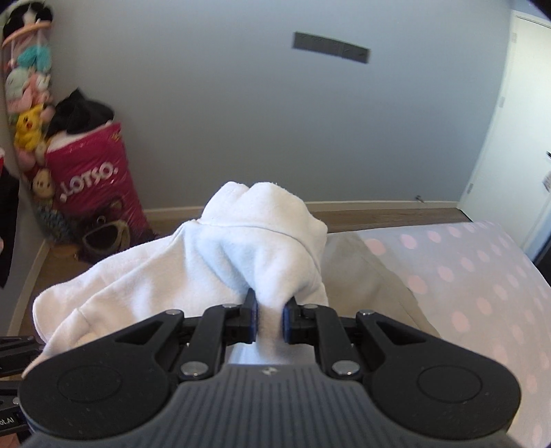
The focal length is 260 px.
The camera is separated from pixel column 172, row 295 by five inches.
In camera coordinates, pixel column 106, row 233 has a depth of forty-three inches.
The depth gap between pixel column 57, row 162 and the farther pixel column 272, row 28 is seven inches.
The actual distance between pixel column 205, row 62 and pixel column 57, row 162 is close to thirty-three inches.
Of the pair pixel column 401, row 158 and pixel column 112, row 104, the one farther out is pixel column 401, row 158.
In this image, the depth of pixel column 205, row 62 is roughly forty-one inches.
